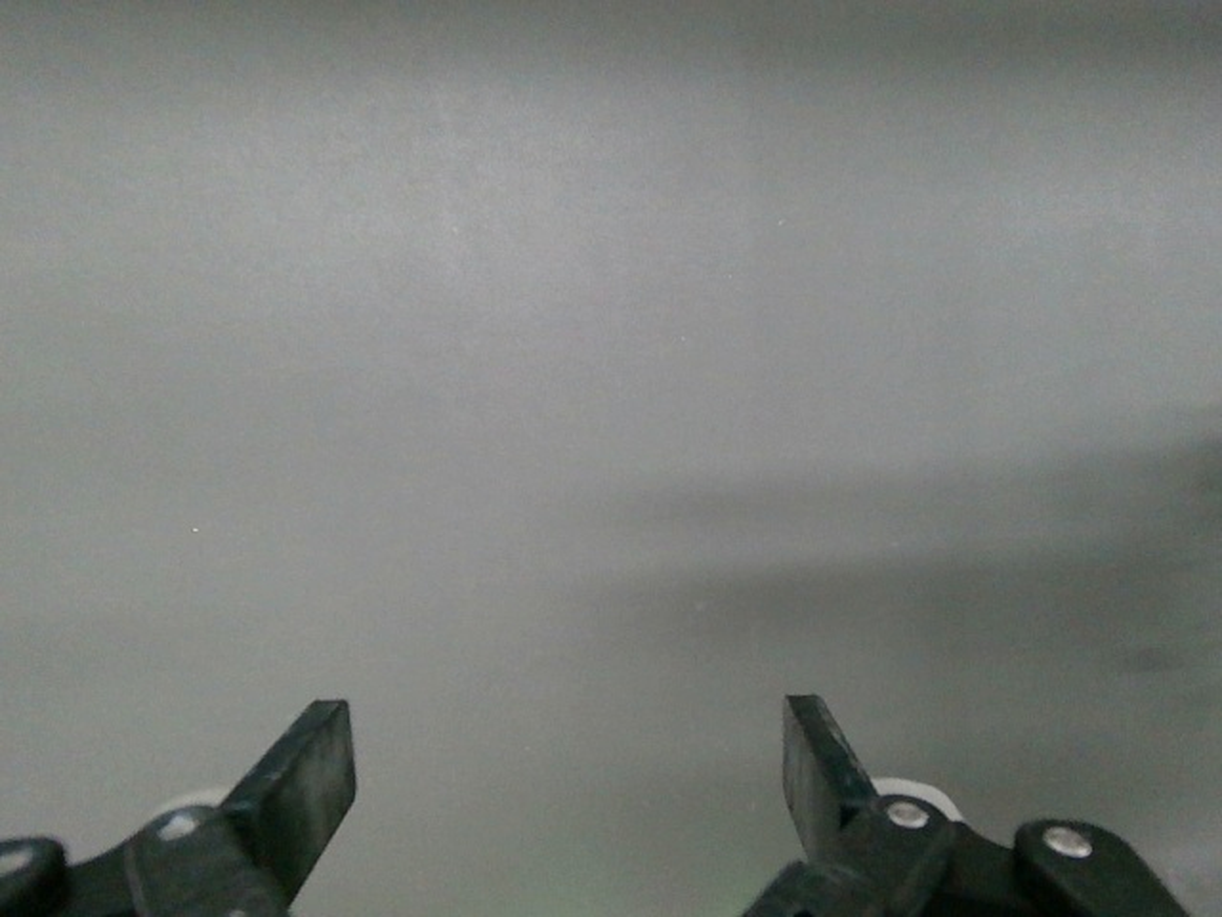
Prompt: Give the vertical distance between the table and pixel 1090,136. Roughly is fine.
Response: It's 0 centimetres up.

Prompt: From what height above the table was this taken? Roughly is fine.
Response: The camera is at 54 centimetres.

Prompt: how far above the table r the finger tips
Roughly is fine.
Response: I'd estimate 39 centimetres.

